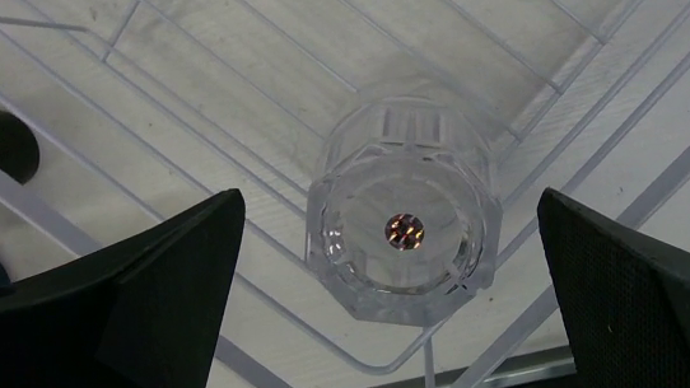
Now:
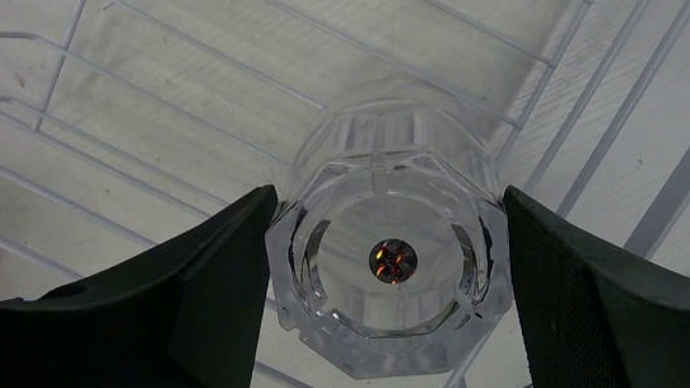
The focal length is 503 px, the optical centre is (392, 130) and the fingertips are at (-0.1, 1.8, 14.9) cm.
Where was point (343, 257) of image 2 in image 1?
[361, 222]
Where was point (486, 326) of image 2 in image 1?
[467, 297]
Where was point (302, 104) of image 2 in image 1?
[337, 83]
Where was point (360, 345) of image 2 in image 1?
[364, 294]
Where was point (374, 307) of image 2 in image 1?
[374, 267]
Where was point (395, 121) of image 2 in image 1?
[424, 118]
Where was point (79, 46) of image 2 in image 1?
out of view
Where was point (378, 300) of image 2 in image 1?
[376, 262]
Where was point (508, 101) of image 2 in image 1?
[515, 114]
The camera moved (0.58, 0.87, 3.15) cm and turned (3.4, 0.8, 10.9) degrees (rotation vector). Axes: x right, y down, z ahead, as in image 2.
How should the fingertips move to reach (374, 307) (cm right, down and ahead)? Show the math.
Match in image 1: (374, 267)
Lens distortion: small
Corrected for the turn = (374, 267) rotated by (-3.4, -0.8, -10.9) degrees = (396, 301)
Parallax in x = 396 − 374 = 22 px
Pixels from centre = 396 − 392 = 4 px
Depth = (focal length × move right − pixels from centre × move ahead) / parallax = (503 × 0.58 − 4 × 3.15) / 22 = (291.74 − 12.6) / 22 = 279.14 / 22 = 12.7 cm
Right of the camera = (x − centre x) × depth / focal length = (374 − 392) × 12.7 / 503 = -0.5 cm
Down from the camera = (y − centre y) × depth / focal length = (307 − 130) × 12.7 / 503 = 4.5 cm
Offset = (right, down, depth) − fingertips = (-0.5, 4.5, 12.7) − (-0.1, 1.8, 14.9) = (-0.4, 2.7, -2.2) cm
Between the fingers? maybe
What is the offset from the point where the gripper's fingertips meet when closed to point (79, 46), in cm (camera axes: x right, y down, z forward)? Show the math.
Match in image 1: out of view, so can't triangulate
Depth ≈ 23.7 cm
Right of the camera ≈ -15.0 cm
Down from the camera ≈ -4.0 cm
Offset = (right, down, depth) − fingertips = (-15.0, -4.0, 23.7) − (-0.1, 1.8, 14.9) = (-14.9, -5.8, 8.8) cm
Between the fingers? no
